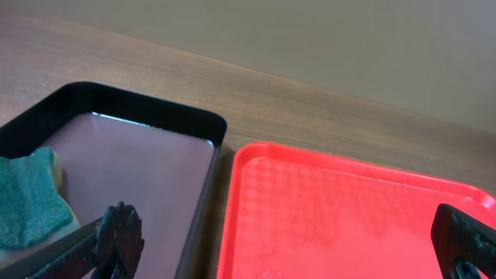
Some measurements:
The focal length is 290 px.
Operator: After a 5 centimetres push forward along its pointing axis, is the end effector still shy of the green sponge?
Robot: Yep
Operator: In image terms, is the green sponge left of the end effector?
Robot: Yep
